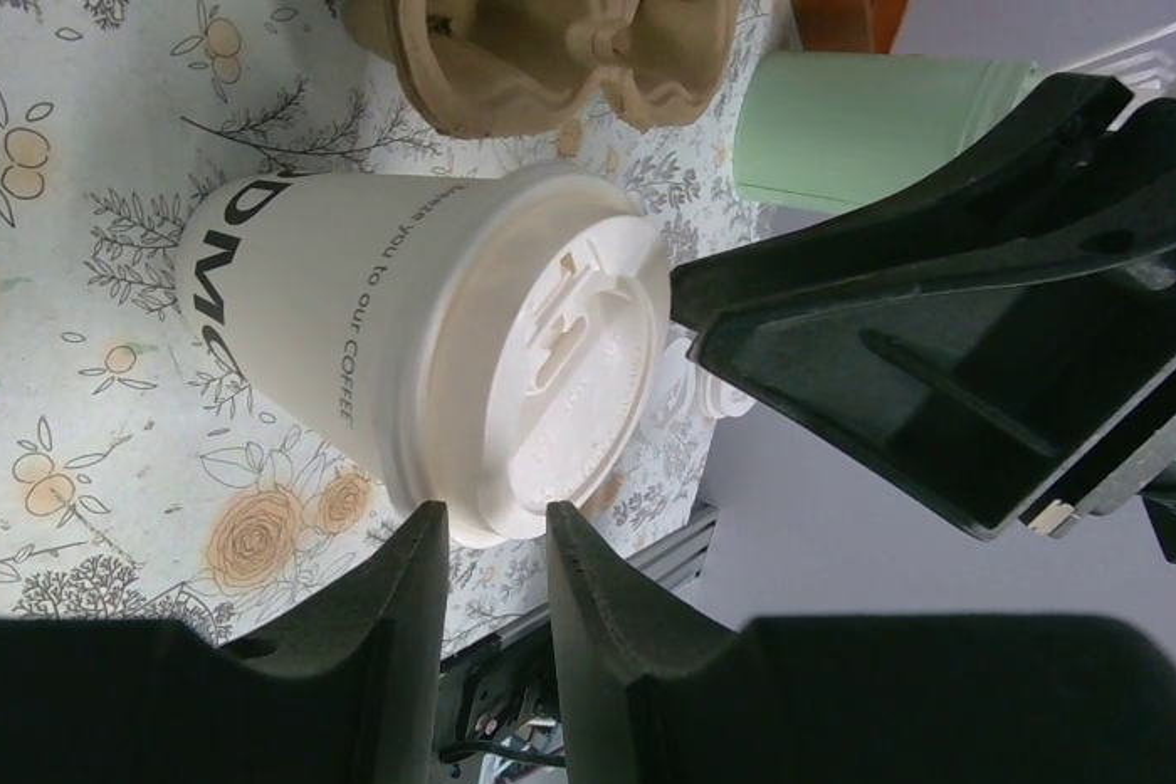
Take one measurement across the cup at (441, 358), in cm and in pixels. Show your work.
True size ≈ 11.7 cm
Endpoints: (230, 366), (659, 350)
Apparent size = √((659 − 230)² + (366 − 350)²) = 429 px
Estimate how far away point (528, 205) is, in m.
0.14
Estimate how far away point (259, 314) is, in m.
0.18
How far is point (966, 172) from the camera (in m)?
0.18
